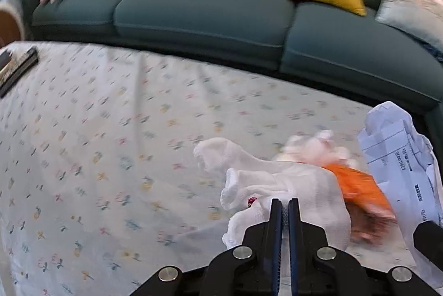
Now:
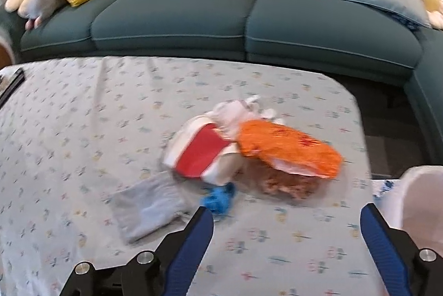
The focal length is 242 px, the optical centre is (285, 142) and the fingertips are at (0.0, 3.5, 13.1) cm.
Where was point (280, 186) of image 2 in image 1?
[363, 233]
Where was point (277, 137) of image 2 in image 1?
[365, 182]
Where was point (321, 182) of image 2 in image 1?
[391, 226]
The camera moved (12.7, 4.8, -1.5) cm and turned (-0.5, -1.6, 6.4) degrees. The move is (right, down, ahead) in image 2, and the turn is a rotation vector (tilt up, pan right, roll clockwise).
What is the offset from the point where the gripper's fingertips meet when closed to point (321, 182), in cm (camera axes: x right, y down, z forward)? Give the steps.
Same point in image 1: (391, 226)
Lens distortion: too large to triangulate
Depth ≈ 32.9 cm
Right of the camera ≈ 5.0 cm
Down from the camera ≈ 5.6 cm
From the fingertips = (right, down, depth) - fingertips = (5.0, 5.6, 32.9) - (0.0, 3.5, 13.1) = (5.0, 2.1, 19.8) cm
Between the fingers? no
